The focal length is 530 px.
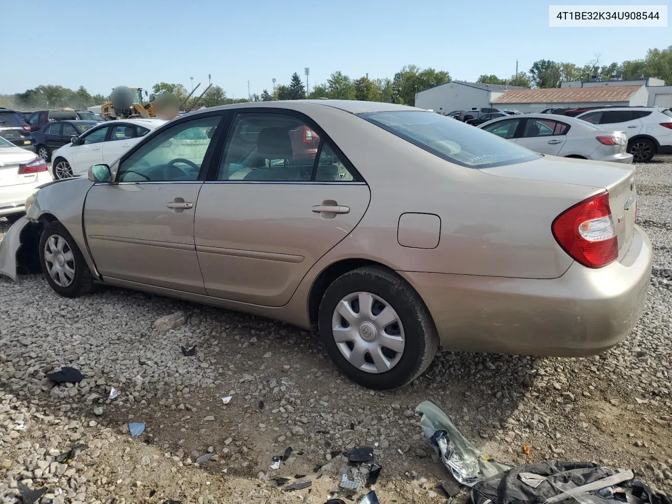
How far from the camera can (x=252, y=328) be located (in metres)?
4.06

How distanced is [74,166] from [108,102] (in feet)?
60.4

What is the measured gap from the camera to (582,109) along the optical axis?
847 inches

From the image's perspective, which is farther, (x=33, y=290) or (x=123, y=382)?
(x=33, y=290)

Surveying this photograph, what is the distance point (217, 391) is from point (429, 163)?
1.86 m

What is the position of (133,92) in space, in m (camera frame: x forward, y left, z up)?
(26.14, 10.06, 7.95)

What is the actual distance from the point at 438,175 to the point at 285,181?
3.31 feet

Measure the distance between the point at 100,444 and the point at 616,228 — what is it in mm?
2862

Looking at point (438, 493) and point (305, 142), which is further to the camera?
point (305, 142)

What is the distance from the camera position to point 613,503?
78.5 inches

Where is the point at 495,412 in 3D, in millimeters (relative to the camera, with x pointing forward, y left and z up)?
(2971, -903, -906)

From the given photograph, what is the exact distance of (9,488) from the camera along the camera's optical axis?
241cm

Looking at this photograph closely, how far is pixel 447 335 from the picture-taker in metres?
2.82

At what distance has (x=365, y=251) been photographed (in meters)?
2.89

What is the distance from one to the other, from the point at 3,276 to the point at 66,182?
167 centimetres

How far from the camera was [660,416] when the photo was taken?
286 centimetres

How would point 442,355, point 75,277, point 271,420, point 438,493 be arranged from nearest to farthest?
point 438,493, point 271,420, point 442,355, point 75,277

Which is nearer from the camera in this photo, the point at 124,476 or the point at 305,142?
the point at 124,476

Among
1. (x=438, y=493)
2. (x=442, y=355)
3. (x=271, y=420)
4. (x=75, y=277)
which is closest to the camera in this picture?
(x=438, y=493)

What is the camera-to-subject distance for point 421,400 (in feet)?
10.1

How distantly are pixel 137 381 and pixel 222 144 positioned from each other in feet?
5.53

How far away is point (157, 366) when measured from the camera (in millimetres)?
3555

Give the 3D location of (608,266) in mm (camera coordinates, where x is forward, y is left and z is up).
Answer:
(2543, -1319, -70)
